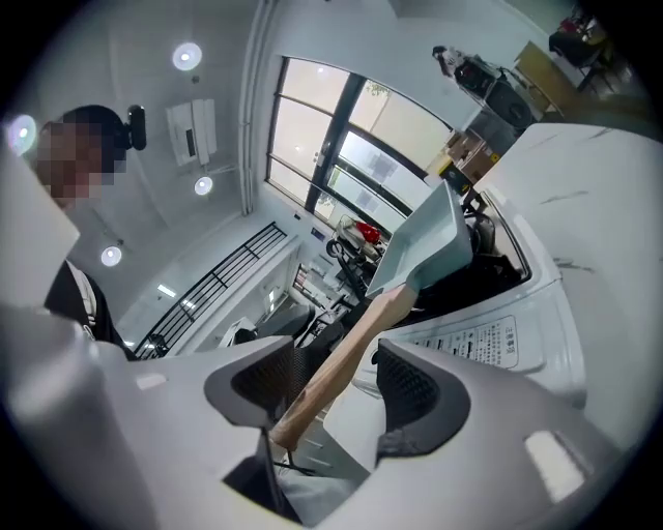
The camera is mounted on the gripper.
How far from the camera would you say the spot at (343,285) is, in cm? Number only. -> 444
Quick one: how much further out is the spot at (210,216) than the spot at (358,209), in cm? Number only. -> 73
Camera distance of the spot at (349,175), in cm? Number only. -> 297
How far from the camera would you say the spot at (227,310) is, in cm? Number only. -> 340
